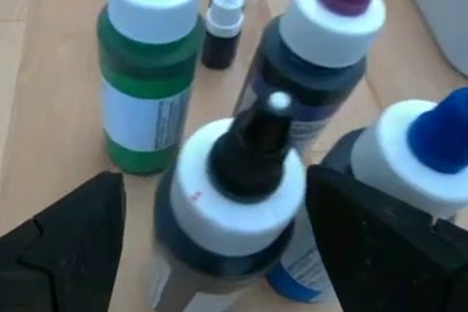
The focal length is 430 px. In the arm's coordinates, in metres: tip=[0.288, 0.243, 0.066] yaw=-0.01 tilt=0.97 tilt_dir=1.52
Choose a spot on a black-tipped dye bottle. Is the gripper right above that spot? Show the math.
Black-tipped dye bottle: pixel (230, 214)
Going straight down, the gripper lands at: (218, 180)
Error right in the image ≈ 0.000 m
Error up in the image ≈ -0.014 m
Image right, in the arm's axes = (cos(yaw), sin(yaw)) = (cos(-0.01), sin(-0.01)) = (1.000, -0.010)
Image up, in the arm's axes = (-sin(yaw), cos(yaw)) = (0.010, 1.000)
Move = error right * image right + error up * image up = 0.000 * (1.000, -0.010) + (-0.014) * (0.010, 1.000) = (0.000, -0.014) m
New position = tip + move = (0.288, 0.243) + (0.000, -0.014) = (0.288, 0.229) m
Distance to move = sqrt(0.000^2 + (-0.014)^2) = 0.014 m
Lined up (within 0.02 m)? 0.014 < 0.02, so yes
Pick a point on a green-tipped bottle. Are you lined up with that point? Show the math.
Green-tipped bottle: pixel (150, 54)
Going straight down, the gripper lands at: (218, 180)
Error right in the image ≈ -0.018 m
Error up in the image ≈ 0.038 m
Image right, in the arm's axes = (cos(yaw), sin(yaw)) = (cos(-0.01), sin(-0.01)) = (1.000, -0.010)
Image up, in the arm's axes = (-sin(yaw), cos(yaw)) = (0.010, 1.000)
Move = error right * image right + error up * image up = -0.018 * (1.000, -0.010) + 0.038 * (0.010, 1.000) = (-0.018, 0.038) m
New position = tip + move = (0.288, 0.243) + (-0.018, 0.038) = (0.270, 0.281) m
Distance to move = sqrt((-0.018)^2 + 0.038^2) = 0.042 m
Lined up (within 0.02 m)? 0.042 >= 0.02, so no
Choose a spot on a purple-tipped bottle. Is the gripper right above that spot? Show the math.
Purple-tipped bottle: pixel (323, 46)
Going straight down, the gripper lands at: (218, 180)
Error right in the image ≈ 0.030 m
Error up in the image ≈ 0.036 m
Image right, in the arm's axes = (cos(yaw), sin(yaw)) = (cos(-0.01), sin(-0.01)) = (1.000, -0.010)
Image up, in the arm's axes = (-sin(yaw), cos(yaw)) = (0.010, 1.000)
Move = error right * image right + error up * image up = 0.030 * (1.000, -0.010) + 0.036 * (0.010, 1.000) = (0.030, 0.036) m
New position = tip + move = (0.288, 0.243) + (0.030, 0.036) = (0.318, 0.279) m
Distance to move = sqrt(0.030^2 + 0.036^2) = 0.047 m
Lined up (within 0.02 m)? 0.047 >= 0.02, so no
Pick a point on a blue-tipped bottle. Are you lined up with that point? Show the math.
Blue-tipped bottle: pixel (432, 165)
Going straight down, the gripper lands at: (218, 180)
Error right in the image ≈ 0.043 m
Error up in the image ≈ -0.006 m, after correcting for the viewing angle (in raw pixels, the point is above the landing spot)
Image right, in the arm's axes = (cos(yaw), sin(yaw)) = (cos(-0.01), sin(-0.01)) = (1.000, -0.010)
Image up, in the arm's axes = (-sin(yaw), cos(yaw)) = (0.010, 1.000)
Move = error right * image right + error up * image up = 0.043 * (1.000, -0.010) + (-0.006) * (0.010, 1.000) = (0.043, -0.006) m
New position = tip + move = (0.288, 0.243) + (0.043, -0.006) = (0.331, 0.237) m
Distance to move = sqrt(0.043^2 + (-0.006)^2) = 0.043 m
Lined up (within 0.02 m)? 0.043 >= 0.02, so no
